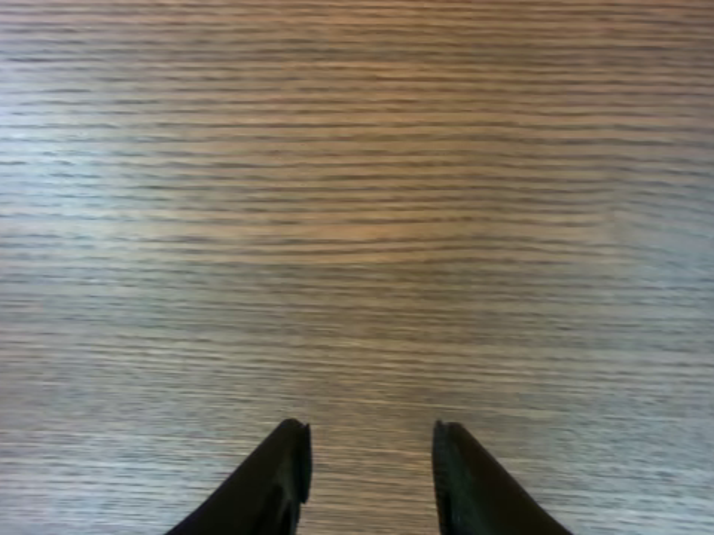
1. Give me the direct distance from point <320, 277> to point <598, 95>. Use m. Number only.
0.086
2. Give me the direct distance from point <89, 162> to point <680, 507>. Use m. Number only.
0.188
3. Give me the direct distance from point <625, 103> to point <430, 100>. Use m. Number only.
0.050
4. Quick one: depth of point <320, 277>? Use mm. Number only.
129
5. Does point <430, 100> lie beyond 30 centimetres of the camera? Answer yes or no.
no
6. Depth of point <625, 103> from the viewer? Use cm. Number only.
12.1
